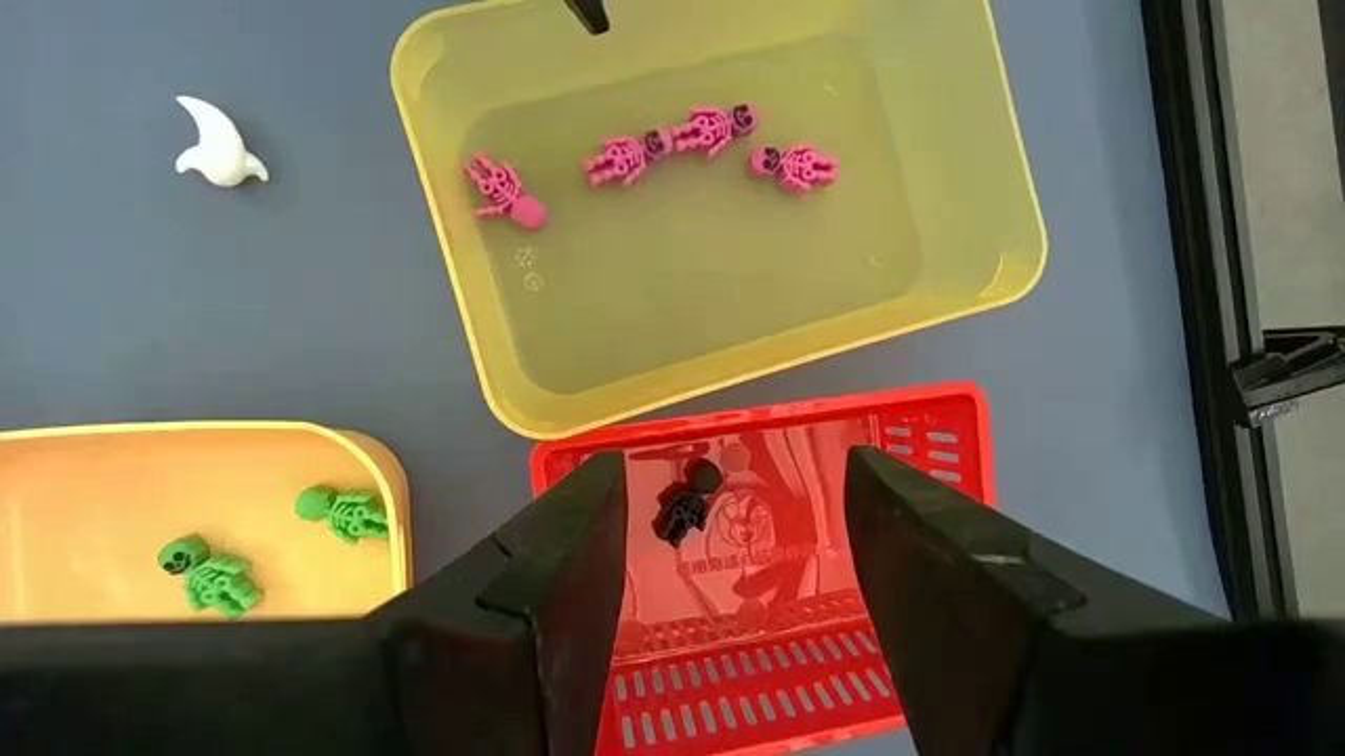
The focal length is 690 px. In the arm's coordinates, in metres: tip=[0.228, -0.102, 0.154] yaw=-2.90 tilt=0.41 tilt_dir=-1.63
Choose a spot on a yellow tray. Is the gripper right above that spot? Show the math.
Yellow tray: at (110, 486)
Where the gripper would land: (660, 446)
Gap right in the picture: about -0.190 m
Gap up in the picture: about -0.017 m
Picture right, in the arm's axes = (cos(yaw), sin(yaw)) = (cos(-2.90), sin(-2.90)) = (-0.971, -0.239)
Picture up, in the arm's axes = (-sin(yaw), cos(yaw)) = (0.239, -0.971)
Move = gap right * picture right + gap up * picture up = -0.190 * (-0.971, -0.239) + (-0.017) * (0.239, -0.971) = (0.180, 0.062) m
Goal = tip + move = (0.228, -0.102) + (0.180, 0.062) = (0.408, -0.040) m
Distance to move = sqrt(0.180^2 + 0.062^2) = 0.190 m
Lined up (within 0.02 m)? 0.190 >= 0.02, so no
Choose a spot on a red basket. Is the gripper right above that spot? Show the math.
Red basket: at (749, 668)
Where the gripper would land: (660, 446)
Gap right in the picture: about 0.040 m
Gap up in the picture: about -0.089 m
Picture right, in the arm's axes = (cos(yaw), sin(yaw)) = (cos(-2.90), sin(-2.90)) = (-0.971, -0.239)
Picture up, in the arm's axes = (-sin(yaw), cos(yaw)) = (0.239, -0.971)
Move = gap right * picture right + gap up * picture up = 0.040 * (-0.971, -0.239) + (-0.089) * (0.239, -0.971) = (-0.060, 0.077) m
Goal = tip + move = (0.228, -0.102) + (-0.060, 0.077) = (0.168, -0.025) m
Distance to move = sqrt((-0.060)^2 + 0.077^2) = 0.098 m
Lined up (within 0.02 m)? 0.098 >= 0.02, so no
